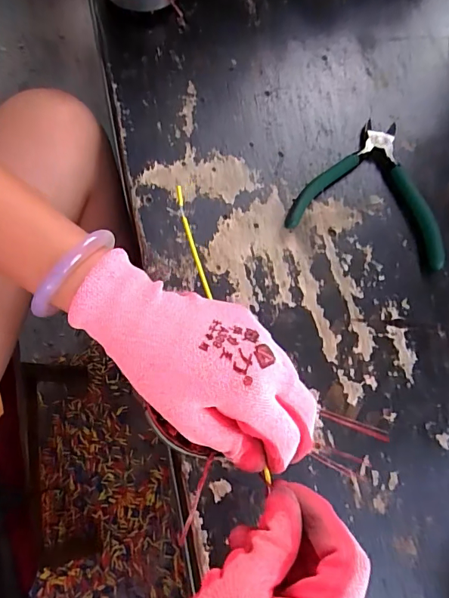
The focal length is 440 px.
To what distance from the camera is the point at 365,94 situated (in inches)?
18.43

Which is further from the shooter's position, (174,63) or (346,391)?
(174,63)

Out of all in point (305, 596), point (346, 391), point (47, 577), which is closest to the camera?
point (305, 596)

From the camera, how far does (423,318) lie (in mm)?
394

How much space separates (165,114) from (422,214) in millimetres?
251

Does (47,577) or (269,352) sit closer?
(269,352)

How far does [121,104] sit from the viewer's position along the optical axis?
1.358ft

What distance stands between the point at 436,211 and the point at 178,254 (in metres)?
0.234

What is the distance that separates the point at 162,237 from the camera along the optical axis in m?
0.371

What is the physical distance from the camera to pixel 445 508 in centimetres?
34.1

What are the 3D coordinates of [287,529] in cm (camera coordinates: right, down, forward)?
(2.9, 11.9, 23.1)

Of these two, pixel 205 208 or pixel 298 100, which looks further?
pixel 298 100

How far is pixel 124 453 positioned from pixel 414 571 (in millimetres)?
610

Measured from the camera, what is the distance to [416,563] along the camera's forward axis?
0.324 meters

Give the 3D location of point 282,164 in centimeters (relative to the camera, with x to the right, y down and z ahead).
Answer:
(4.6, -12.4, 42.4)

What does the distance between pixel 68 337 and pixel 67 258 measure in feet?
2.321

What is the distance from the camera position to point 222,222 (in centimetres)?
39.2

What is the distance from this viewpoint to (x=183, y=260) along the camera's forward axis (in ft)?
1.209

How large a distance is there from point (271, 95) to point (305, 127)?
5.0 centimetres

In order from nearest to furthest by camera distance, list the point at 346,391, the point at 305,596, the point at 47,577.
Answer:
the point at 305,596
the point at 346,391
the point at 47,577

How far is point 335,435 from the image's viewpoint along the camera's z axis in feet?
1.122

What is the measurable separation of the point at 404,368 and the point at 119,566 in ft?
2.148

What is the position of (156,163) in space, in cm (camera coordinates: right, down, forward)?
(-6.7, -12.4, 39.8)
